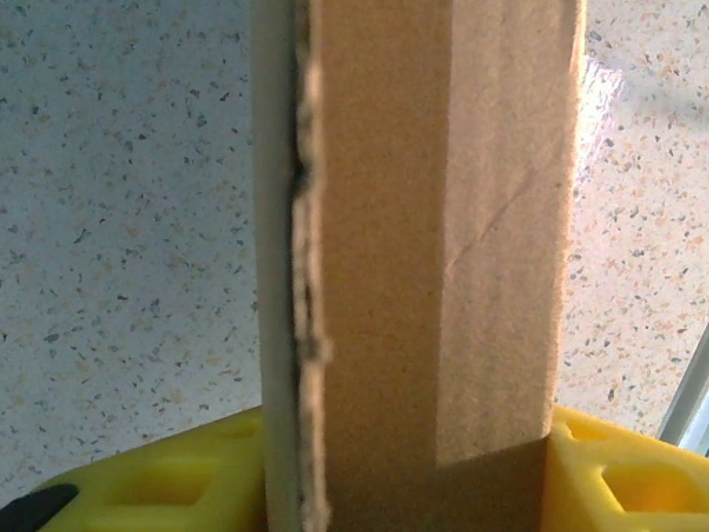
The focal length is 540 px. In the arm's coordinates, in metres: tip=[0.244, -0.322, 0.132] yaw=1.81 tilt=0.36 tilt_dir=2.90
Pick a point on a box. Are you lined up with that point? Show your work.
Box: at (419, 29)
Where the gripper would land: (409, 434)
Gap right in the picture ~ -0.003 m
Gap up in the picture ~ 0.061 m
Picture right, in the arm's axes = (cos(yaw), sin(yaw)) = (cos(1.81), sin(1.81)) = (-0.237, 0.972)
Picture up, in the arm's axes = (-sin(yaw), cos(yaw)) = (-0.972, -0.237)
Move = gap right * picture right + gap up * picture up = -0.003 * (-0.237, 0.972) + 0.061 * (-0.972, -0.237) = (-0.059, -0.017) m
New position = tip + move = (0.244, -0.322) + (-0.059, -0.017) = (0.185, -0.339) m
Distance to move = sqrt((-0.059)**2 + (-0.017)**2) = 0.061 m
Lined up (within 0.02 m)? 0.061 >= 0.02, so no
